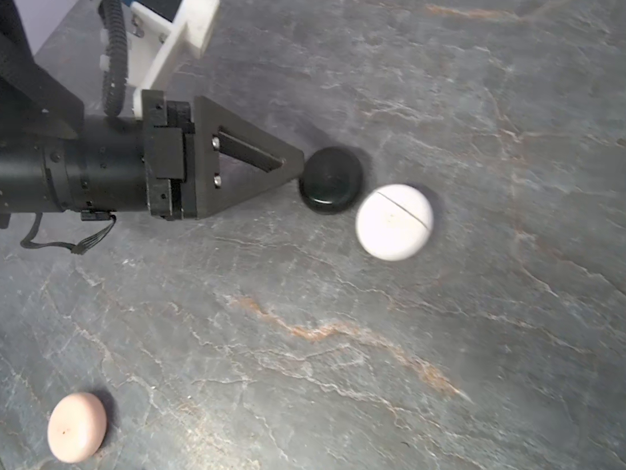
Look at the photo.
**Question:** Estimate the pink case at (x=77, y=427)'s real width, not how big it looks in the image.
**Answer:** Roughly 4.8 centimetres.

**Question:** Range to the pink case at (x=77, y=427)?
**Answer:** Roughly 29.8 centimetres.

